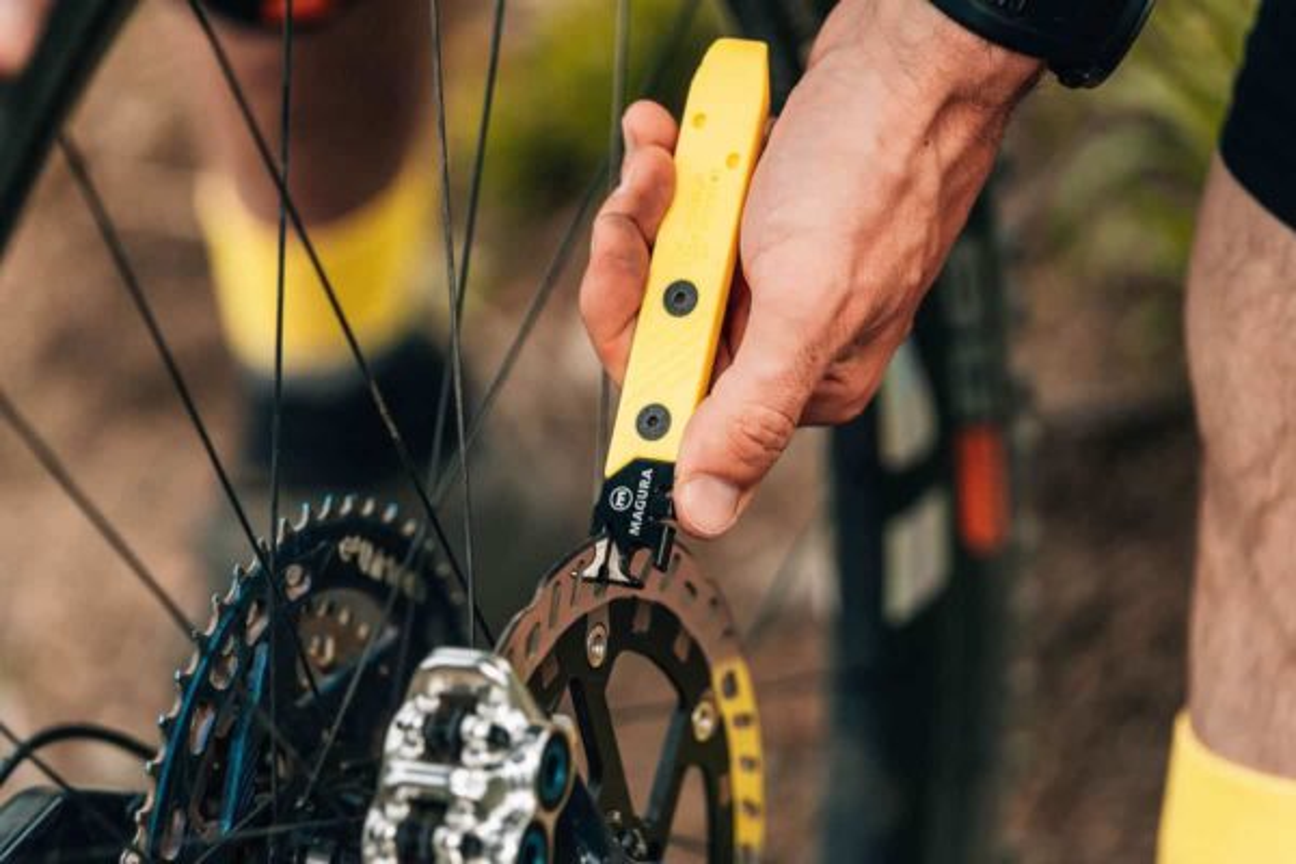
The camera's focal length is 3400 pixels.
**Question:** Given the wire spoke @ 167,357 and the yellow sock @ 351,266, return the one farther from the camera.
**Answer:** The yellow sock

